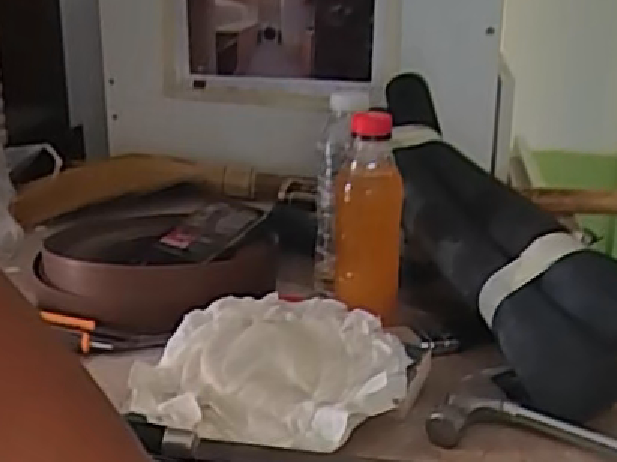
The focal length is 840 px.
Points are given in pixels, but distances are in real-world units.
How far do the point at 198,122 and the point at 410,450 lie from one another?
2.435 feet

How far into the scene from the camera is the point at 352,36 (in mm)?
1097

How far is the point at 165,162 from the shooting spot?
3.433ft

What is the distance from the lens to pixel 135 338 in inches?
26.72

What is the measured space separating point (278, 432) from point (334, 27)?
27.37 inches

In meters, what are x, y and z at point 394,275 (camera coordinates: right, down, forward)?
(0.068, 0.035, 0.664)

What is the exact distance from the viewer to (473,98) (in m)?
1.034

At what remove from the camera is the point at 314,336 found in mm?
600

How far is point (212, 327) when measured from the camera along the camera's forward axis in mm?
628

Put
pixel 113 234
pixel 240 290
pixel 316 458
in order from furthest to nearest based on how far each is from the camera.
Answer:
1. pixel 113 234
2. pixel 240 290
3. pixel 316 458

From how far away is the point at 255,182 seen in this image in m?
1.019

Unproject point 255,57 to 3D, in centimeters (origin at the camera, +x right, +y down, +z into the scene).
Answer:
(-7.0, -23.2, 112.1)

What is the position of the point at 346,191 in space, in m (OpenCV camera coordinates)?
(0.028, -0.030, 0.634)

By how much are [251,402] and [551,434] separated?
0.196m

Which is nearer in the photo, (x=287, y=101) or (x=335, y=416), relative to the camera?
(x=335, y=416)

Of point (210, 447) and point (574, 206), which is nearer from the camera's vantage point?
point (210, 447)

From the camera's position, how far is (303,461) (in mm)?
501

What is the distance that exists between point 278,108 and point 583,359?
2.198 feet

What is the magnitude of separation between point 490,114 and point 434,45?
4.60 inches

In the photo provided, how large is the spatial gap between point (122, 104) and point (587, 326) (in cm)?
81.7

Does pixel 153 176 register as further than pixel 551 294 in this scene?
Yes

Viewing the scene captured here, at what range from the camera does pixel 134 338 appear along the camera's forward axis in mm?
679

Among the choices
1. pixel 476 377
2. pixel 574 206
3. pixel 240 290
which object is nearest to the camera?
pixel 476 377
